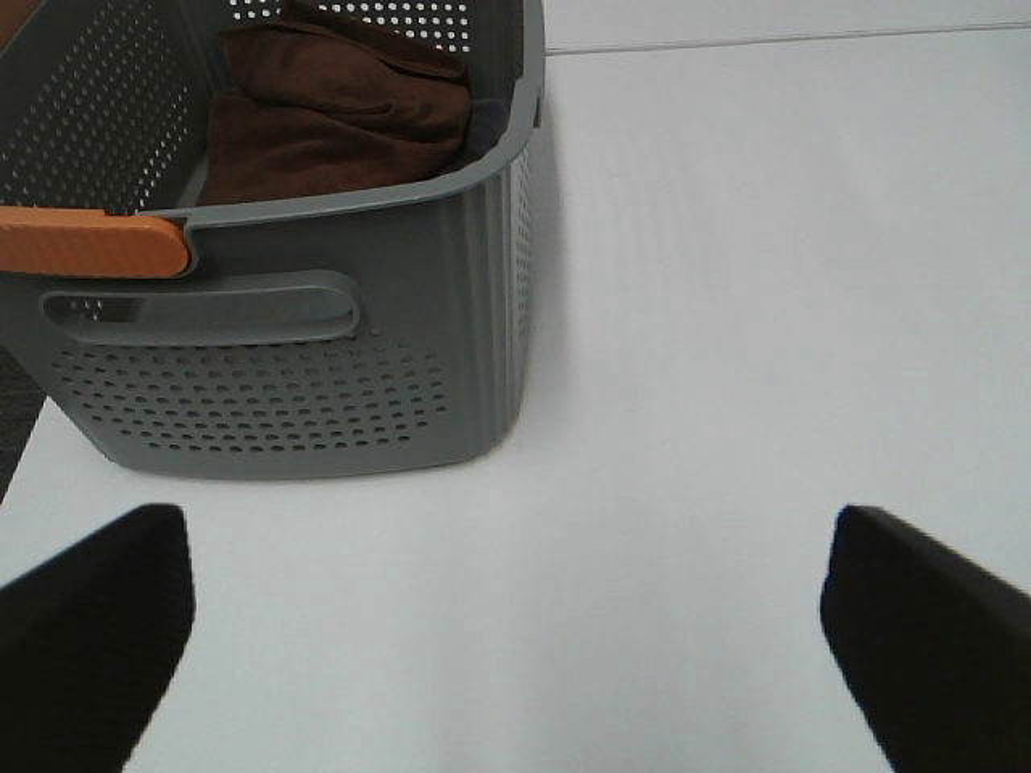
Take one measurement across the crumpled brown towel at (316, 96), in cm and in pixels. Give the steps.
Physical span ≈ 16.9 cm
Opposite edges: (211, 106), (467, 83)
Apparent span = √((467 − 211)² + (106 − 83)²) = 257 px
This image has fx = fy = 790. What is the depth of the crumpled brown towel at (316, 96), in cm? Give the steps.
Distance from the camera = focal length × physical span ÷ apparent span = 790 × 16.9 ÷ 257 = 51.9 cm
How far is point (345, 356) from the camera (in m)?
0.307
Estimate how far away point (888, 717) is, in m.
0.105
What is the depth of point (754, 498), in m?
0.367
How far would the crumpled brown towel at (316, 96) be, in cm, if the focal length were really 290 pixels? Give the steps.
Distance from the camera = focal length × physical span ÷ apparent span = 290 × 16.9 ÷ 257 = 19.1 cm
